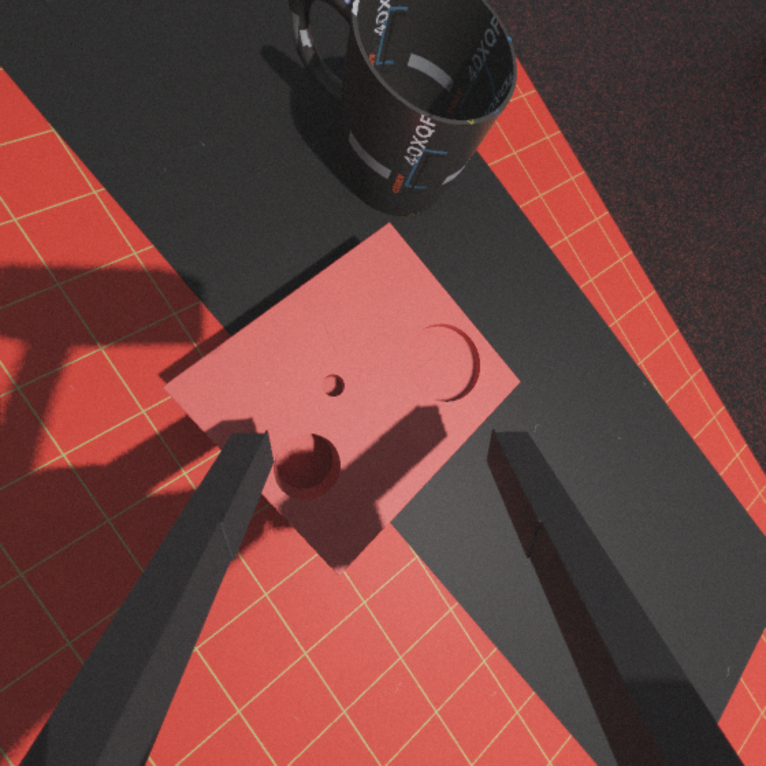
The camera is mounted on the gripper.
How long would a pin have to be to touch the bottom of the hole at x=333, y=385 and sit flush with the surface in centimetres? Roughly 0.9 cm.
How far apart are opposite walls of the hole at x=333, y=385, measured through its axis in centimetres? Roughly 1.0 cm.
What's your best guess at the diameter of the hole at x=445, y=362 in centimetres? Roughly 3.9 cm.
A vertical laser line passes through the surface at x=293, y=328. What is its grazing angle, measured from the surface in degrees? Roughly 90°.
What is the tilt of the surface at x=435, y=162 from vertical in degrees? Roughly 1°.
